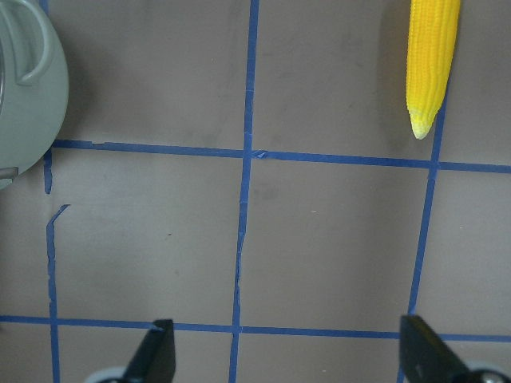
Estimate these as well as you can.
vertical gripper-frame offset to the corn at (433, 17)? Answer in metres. up by 0.220 m
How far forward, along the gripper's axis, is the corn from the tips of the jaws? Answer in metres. 0.261 m
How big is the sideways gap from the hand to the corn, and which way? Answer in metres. right by 0.175 m
